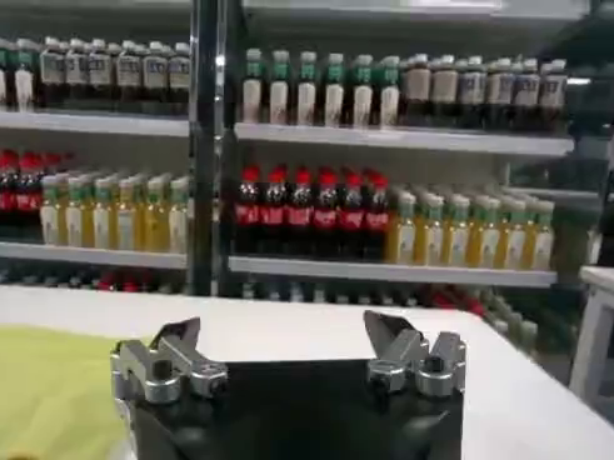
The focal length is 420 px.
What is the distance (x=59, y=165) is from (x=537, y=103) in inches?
54.55

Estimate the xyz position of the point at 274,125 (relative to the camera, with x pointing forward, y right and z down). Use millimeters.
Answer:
(1084, -87, -272)

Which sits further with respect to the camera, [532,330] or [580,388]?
[532,330]

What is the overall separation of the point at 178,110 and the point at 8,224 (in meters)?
0.588

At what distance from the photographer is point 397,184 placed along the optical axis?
142.1 centimetres

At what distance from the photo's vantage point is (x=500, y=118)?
1168 millimetres

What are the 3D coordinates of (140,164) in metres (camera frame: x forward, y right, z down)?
(1.384, -0.572, -0.225)

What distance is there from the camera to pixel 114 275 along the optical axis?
1258 mm

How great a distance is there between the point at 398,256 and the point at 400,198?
161 mm

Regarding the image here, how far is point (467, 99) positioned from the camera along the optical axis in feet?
3.754

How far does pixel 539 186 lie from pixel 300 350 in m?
1.106

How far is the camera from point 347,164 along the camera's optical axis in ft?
4.665

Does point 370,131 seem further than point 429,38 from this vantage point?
No

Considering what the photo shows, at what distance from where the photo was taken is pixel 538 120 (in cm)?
117.3

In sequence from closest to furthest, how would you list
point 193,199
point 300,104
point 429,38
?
point 193,199 → point 300,104 → point 429,38

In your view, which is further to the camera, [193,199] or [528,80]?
[528,80]

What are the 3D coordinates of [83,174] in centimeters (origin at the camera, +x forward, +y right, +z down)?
(116.8, -65.8, -16.3)

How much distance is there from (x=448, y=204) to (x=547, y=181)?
13.45 inches

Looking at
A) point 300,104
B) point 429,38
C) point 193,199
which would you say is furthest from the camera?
point 429,38

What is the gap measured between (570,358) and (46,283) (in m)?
1.518

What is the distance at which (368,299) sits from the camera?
1301 mm

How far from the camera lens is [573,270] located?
1122mm

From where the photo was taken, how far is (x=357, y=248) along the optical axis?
1.174 m
